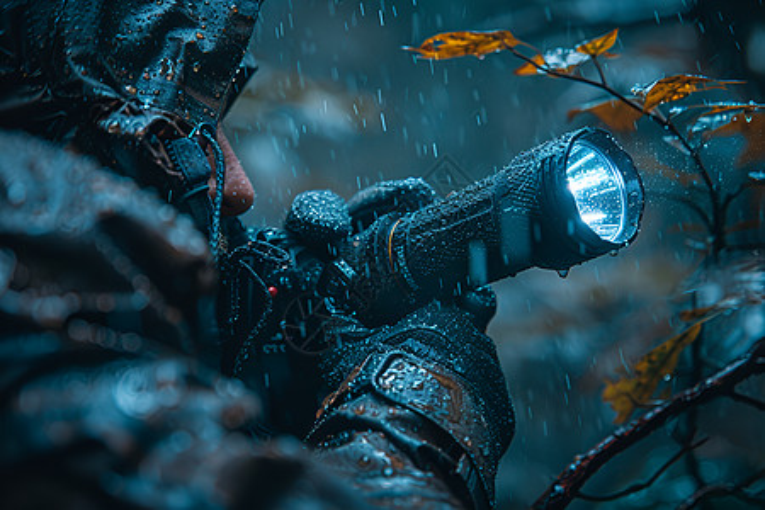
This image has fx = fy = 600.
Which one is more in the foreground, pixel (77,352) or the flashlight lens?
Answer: pixel (77,352)
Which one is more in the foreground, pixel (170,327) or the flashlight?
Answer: pixel (170,327)
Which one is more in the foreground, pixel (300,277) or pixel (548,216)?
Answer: pixel (548,216)
